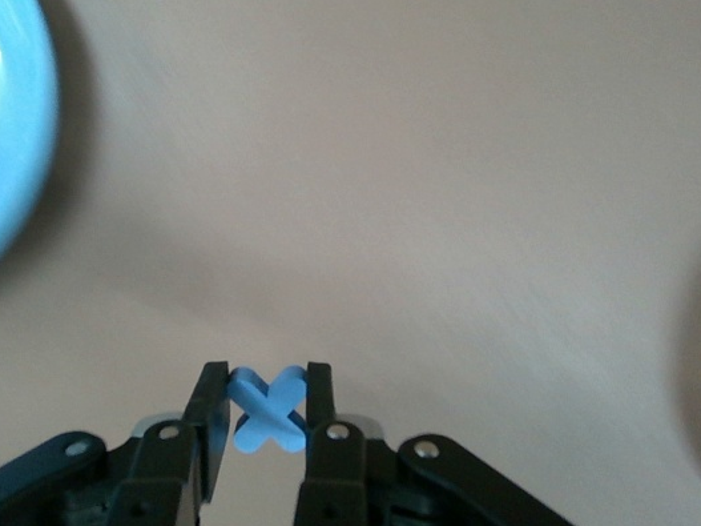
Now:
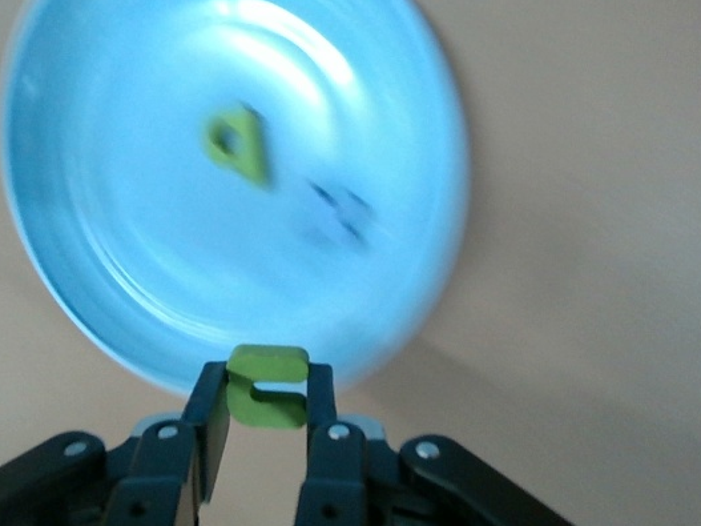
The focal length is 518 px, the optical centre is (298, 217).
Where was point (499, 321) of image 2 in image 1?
[110, 213]
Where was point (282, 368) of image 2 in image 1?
moved
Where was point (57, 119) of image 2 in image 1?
out of view
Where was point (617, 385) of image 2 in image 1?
[204, 258]
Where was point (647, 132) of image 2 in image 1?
[201, 53]
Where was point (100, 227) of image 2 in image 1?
out of view
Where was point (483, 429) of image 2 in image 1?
[106, 317]
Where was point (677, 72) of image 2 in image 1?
[215, 10]
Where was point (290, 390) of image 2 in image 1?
moved
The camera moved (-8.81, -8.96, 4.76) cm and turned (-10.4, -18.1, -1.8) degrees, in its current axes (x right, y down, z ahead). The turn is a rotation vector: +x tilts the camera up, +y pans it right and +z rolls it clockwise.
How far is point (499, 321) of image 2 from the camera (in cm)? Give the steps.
Same point in image 1: (110, 213)
Lens distortion: small
Corrected for the turn = (110, 213) rotated by (10.4, 18.1, 1.8) degrees = (282, 117)
Shift in x = 282 − 499 = -217 px
Pixels from centre = 282 − 298 = -16 px
Depth = (focal length × move right − pixels from centre × move ahead) ÷ shift = (518 × (-8.81) − (-16) × 4.76) ÷ (-217) = (-4563.58 − (-76.16)) ÷ (-217) = -4487.42 ÷ (-217) = 20.7 cm
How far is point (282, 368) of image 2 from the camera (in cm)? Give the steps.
Same point in image 1: it moved, so can't triangulate
Depth ≈ 15.3 cm
